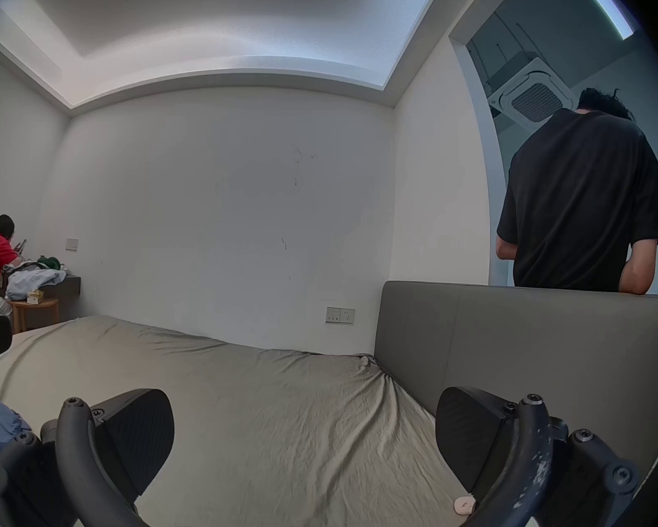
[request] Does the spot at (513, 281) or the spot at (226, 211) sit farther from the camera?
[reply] spot at (226, 211)
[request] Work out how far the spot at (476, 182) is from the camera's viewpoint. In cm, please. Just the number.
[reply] 76
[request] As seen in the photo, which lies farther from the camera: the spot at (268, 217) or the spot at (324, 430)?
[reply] spot at (268, 217)
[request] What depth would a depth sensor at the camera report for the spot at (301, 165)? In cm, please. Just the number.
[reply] 144
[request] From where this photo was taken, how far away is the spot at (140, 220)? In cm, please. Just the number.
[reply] 124
